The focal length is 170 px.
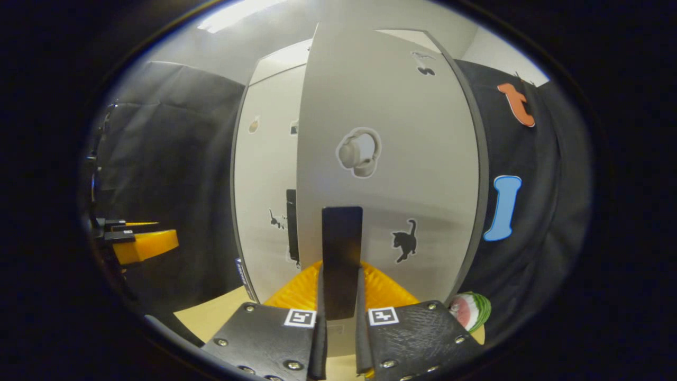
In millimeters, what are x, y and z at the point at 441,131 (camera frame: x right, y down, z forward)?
(109, -77, 144)

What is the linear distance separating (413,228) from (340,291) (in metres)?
0.099

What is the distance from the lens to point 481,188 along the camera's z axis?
15.0cm

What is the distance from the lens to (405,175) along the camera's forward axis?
0.493 ft

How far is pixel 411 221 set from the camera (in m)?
0.157

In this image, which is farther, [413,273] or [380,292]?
[413,273]

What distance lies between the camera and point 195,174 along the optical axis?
26.95 inches

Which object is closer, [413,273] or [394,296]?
[394,296]

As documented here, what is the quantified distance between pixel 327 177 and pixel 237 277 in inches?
37.00

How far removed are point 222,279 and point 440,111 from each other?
3.539 ft

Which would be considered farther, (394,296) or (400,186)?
(400,186)

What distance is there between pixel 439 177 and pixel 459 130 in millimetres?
71

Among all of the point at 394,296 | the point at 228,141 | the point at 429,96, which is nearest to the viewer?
the point at 394,296

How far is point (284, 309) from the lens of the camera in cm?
6.1

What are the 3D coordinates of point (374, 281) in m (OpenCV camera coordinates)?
(0.024, 0.067, 0.099)

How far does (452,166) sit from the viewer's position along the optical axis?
0.490 feet

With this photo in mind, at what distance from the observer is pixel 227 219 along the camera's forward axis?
73.3 centimetres

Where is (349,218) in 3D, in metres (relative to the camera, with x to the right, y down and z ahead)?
(0.007, 0.020, 0.123)

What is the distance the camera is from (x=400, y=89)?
5.42 inches

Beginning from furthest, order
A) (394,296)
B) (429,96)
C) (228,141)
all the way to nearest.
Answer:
(228,141), (429,96), (394,296)

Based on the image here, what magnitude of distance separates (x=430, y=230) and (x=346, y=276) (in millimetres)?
104

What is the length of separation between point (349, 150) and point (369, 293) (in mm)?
129

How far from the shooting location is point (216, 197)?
0.738m
